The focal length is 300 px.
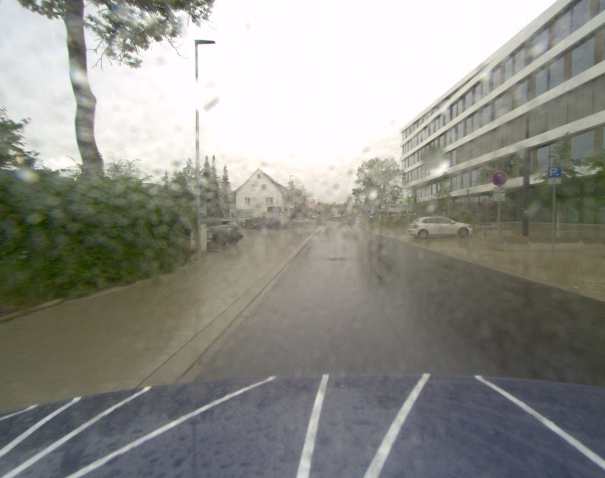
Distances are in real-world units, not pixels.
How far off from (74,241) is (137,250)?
1556 millimetres

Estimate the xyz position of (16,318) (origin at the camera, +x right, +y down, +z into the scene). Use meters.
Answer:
(-4.57, 1.26, 5.28)

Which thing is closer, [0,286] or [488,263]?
[0,286]

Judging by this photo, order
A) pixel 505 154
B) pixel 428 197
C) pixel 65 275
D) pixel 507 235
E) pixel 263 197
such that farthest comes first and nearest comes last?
pixel 428 197 → pixel 263 197 → pixel 505 154 → pixel 507 235 → pixel 65 275

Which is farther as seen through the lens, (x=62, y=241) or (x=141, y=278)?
(x=141, y=278)

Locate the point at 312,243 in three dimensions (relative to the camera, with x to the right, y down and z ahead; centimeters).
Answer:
(81, 30, 2047)

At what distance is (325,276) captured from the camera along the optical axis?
8821 millimetres

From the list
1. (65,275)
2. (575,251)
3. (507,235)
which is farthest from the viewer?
(507,235)

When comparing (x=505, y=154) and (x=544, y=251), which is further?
(x=505, y=154)

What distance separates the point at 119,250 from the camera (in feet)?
24.6

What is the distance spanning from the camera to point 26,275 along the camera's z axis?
19.5ft

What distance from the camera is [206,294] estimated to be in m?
6.91

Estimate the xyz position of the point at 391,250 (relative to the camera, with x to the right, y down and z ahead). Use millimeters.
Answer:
(4491, 546, 14497)

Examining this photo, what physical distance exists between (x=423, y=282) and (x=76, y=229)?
7.64 metres

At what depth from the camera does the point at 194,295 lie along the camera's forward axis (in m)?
6.84

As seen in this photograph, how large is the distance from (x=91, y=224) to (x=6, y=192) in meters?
1.73

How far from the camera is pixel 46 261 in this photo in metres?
6.71

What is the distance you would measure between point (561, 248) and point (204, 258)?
14.2 meters

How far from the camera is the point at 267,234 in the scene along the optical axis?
30036 mm

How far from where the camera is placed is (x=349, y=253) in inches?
567

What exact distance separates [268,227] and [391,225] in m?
16.5

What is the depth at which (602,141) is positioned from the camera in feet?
77.0

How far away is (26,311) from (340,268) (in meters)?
7.48
